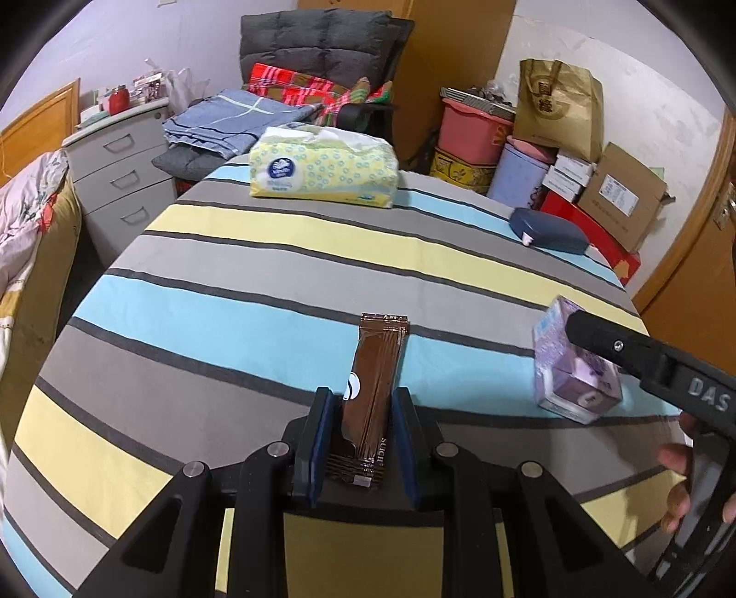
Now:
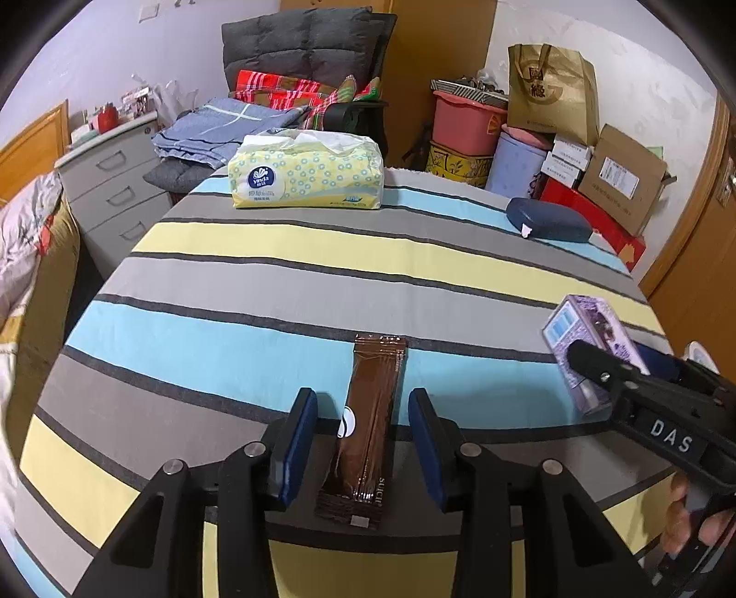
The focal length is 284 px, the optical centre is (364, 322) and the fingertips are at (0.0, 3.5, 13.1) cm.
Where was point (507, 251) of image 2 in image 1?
[509, 257]
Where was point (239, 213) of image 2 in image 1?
[257, 201]
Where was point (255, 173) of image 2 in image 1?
[275, 164]
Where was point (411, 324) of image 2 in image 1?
[421, 315]
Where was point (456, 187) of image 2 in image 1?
[463, 193]
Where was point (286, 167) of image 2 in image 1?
[306, 161]
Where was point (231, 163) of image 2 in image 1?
[252, 152]
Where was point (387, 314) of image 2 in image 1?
[399, 305]
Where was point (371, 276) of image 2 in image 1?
[384, 269]
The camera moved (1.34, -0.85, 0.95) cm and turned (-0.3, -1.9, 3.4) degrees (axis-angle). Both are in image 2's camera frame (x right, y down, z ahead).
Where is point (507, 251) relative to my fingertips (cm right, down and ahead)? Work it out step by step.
Same point in image 1: (509, 257)
Lens distortion: large, but it has little effect on this depth
With the camera's turn undone = (509, 257) rotated by (0.3, 1.9, -3.4) degrees = (517, 245)
Disparity in x = 517 - 507 = 10 px
Pixels from centre = 517 - 364 = 153 px
Depth = (focal length · move right - pixels from centre · move ahead) / disparity = (284 · 1.34 - 153 · 0.95) / 10 = (380.56 - 145.35) / 10 = 235.21 / 10 = 23.5 cm
Right of the camera ≈ 13.3 cm
Down from the camera ≈ -6.6 cm
From the fingertips = (right, down, depth) - fingertips = (13.3, -6.6, 23.5) - (0.0, 3.5, 13.1) = (13.3, -10.1, 10.4) cm
Between the fingers? no
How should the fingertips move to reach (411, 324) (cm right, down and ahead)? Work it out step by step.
Same point in image 1: (421, 315)
Lens distortion: small
With the camera's turn undone = (421, 315) rotated by (0.3, 1.9, -3.4) degrees = (430, 310)
Disparity in x = 430 - 411 = 19 px
Pixels from centre = 430 - 364 = 66 px
Depth = (focal length · move right - pixels from centre · move ahead) / disparity = (284 · 1.34 - 66 · 0.95) / 19 = (380.56 - 62.7) / 19 = 317.86 / 19 = 16.7 cm
Right of the camera = (x - centre x) · depth / focal length = (411 - 364) · 16.7 / 284 = 2.8 cm
Down from the camera = (y - centre y) · depth / focal length = (324 - 322) · 16.7 / 284 = 0.1 cm
From the fingertips = (right, down, depth) - fingertips = (2.8, 0.1, 16.7) - (0.0, 3.5, 13.1) = (2.8, -3.4, 3.6) cm
Between the fingers? no
